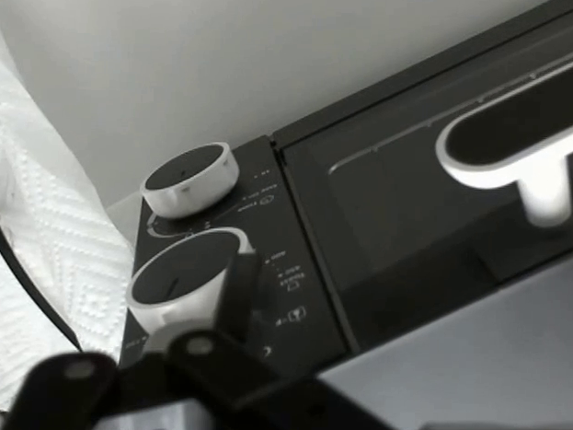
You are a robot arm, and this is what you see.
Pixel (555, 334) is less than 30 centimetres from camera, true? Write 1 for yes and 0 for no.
1
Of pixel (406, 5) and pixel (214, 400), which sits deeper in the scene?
pixel (406, 5)
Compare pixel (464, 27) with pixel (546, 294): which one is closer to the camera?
pixel (546, 294)
